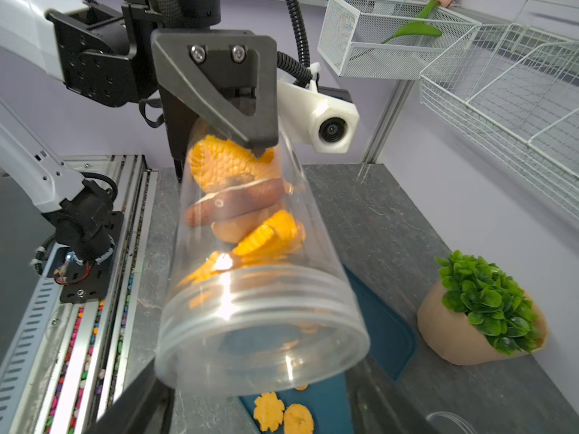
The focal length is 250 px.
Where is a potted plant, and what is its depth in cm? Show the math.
Position in the image: (482, 322)
Opposite edges: (468, 364), (501, 270)
Apparent span = sqrt((501 - 468)^2 + (364 - 270)^2) = 100 px
Actual span ≈ 14.9 cm
Distance from the camera = focal length * actual span / apparent span = 250 * 14.9 / 100 = 37.2 cm
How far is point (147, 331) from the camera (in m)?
0.42
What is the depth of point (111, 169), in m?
0.68
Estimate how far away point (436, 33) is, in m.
0.56
